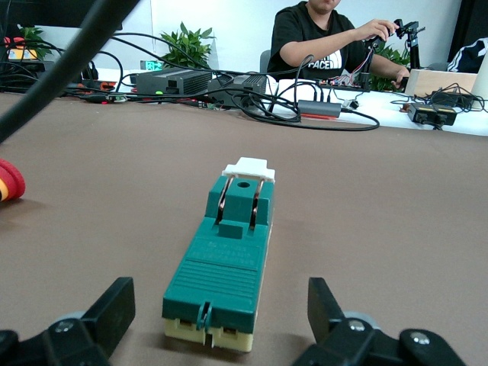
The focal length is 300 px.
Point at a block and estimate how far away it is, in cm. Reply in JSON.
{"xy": [229, 260], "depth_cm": 15.9}
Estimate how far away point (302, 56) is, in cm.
122.7
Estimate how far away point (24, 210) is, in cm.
24.3
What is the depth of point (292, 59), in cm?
124.2
